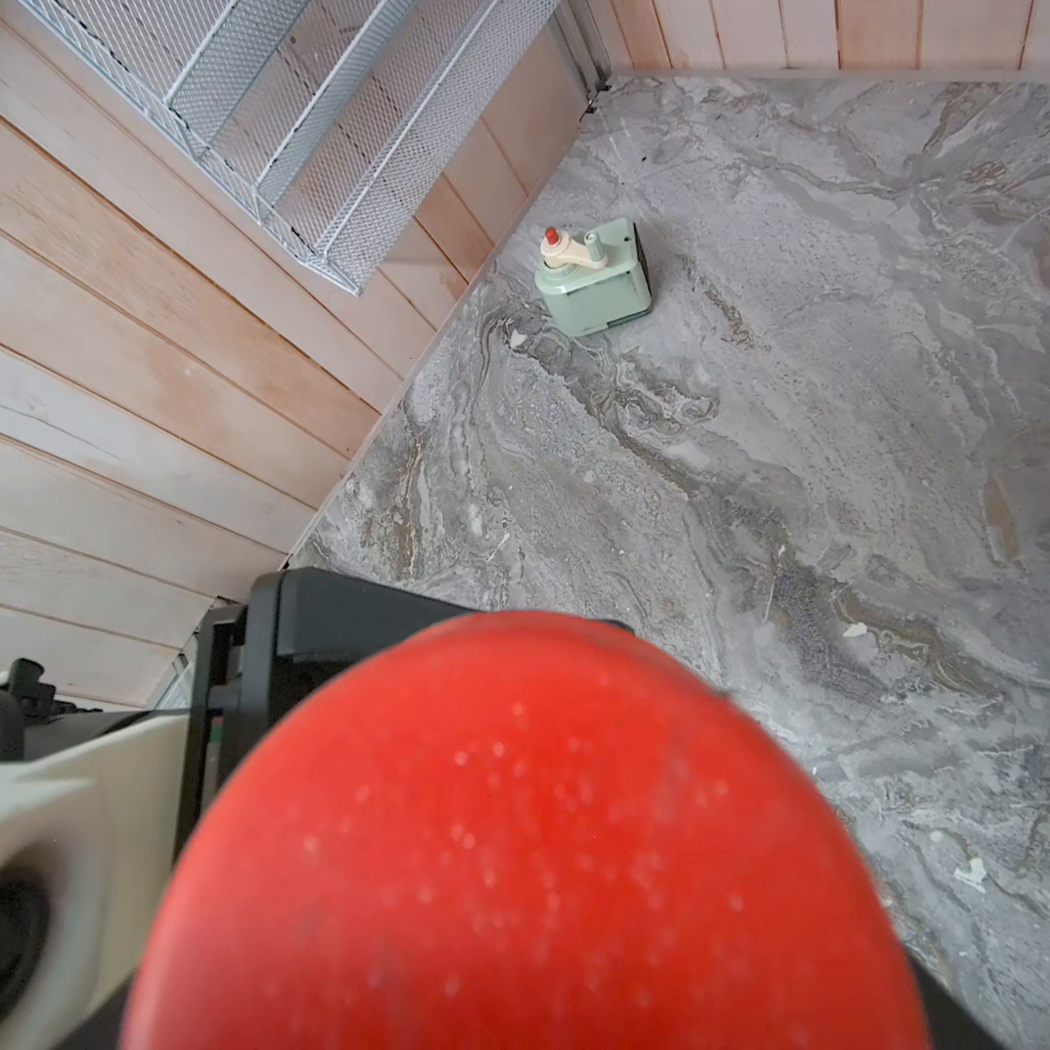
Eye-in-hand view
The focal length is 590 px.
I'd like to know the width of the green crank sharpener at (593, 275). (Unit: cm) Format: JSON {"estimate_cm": 8.9}
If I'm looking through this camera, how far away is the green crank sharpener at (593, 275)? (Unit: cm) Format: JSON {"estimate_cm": 46.9}
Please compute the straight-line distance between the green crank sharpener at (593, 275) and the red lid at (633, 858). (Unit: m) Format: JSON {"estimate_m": 0.467}
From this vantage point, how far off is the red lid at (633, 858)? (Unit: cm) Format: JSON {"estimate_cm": 5.4}
